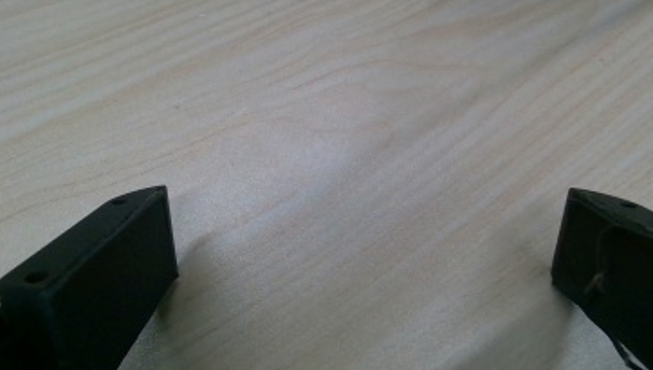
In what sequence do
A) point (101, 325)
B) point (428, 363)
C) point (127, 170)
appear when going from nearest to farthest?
1. point (101, 325)
2. point (428, 363)
3. point (127, 170)

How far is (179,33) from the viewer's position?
0.136 meters

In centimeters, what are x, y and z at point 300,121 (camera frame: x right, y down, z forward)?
(-0.8, -1.9, 11.9)

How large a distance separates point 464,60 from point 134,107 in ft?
0.351

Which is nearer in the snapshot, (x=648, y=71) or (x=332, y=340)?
(x=332, y=340)

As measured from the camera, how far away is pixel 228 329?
9.3 cm

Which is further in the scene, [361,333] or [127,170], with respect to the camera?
[127,170]

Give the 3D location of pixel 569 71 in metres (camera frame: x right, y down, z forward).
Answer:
(0.079, -0.037, 0.125)

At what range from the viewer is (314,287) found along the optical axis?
97 mm

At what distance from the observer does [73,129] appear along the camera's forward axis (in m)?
0.119

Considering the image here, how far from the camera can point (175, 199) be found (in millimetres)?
108

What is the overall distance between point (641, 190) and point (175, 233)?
127mm

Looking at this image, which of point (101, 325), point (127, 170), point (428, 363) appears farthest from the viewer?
point (127, 170)

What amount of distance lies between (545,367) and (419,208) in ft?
0.152

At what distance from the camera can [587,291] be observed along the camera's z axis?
74mm

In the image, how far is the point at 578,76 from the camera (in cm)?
12.4

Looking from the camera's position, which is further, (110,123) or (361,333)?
(110,123)

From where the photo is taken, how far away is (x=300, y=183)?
0.109 meters

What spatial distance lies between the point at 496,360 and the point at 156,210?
0.082 meters

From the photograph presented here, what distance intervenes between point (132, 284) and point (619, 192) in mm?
123

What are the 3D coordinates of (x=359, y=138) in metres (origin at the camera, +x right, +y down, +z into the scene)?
(0.010, -0.014, 0.116)

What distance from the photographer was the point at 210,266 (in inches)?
3.93

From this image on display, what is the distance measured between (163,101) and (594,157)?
13.0 centimetres
